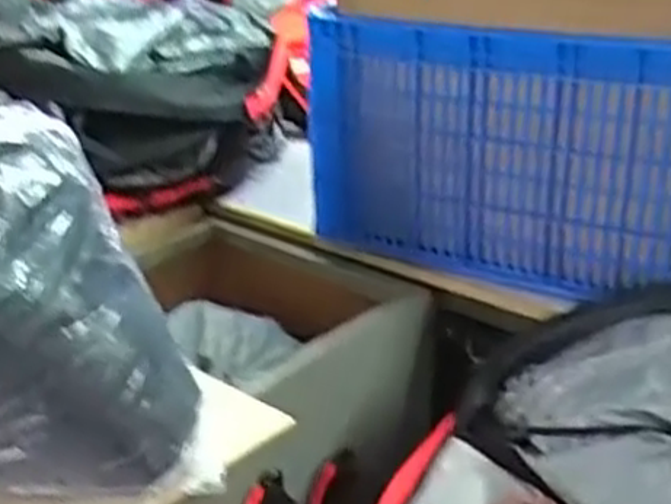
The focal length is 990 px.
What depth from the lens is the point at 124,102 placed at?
4.422 ft

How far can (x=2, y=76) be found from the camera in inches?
53.26

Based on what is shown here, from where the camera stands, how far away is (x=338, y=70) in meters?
1.248

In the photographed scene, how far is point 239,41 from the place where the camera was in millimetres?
1514

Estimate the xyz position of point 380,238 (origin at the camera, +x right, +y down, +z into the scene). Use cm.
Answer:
(5.8, -1.7, 130.6)

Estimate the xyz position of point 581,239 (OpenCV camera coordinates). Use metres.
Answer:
(0.269, -0.012, 1.121)

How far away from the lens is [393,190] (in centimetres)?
126.8

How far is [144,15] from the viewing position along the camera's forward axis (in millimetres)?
1464

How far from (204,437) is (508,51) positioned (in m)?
0.527

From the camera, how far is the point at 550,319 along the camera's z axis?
45.46 inches

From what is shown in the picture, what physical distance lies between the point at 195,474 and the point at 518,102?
57.8cm

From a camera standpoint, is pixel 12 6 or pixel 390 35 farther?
pixel 12 6

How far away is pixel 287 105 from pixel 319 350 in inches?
24.20

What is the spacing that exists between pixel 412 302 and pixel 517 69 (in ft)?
0.996

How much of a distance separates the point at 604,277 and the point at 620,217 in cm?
6.8

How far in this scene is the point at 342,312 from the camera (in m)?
1.397

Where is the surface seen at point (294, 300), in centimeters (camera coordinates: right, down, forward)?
(-5.9, 7.1, 142.8)

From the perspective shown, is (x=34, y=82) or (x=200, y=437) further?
(x=34, y=82)

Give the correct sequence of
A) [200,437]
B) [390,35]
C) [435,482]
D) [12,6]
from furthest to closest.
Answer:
[12,6] > [390,35] > [435,482] > [200,437]

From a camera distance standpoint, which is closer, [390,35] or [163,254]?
[390,35]

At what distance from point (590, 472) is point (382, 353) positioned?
321 millimetres

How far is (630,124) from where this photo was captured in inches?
44.05

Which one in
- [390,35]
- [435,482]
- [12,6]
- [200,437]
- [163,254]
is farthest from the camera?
[163,254]
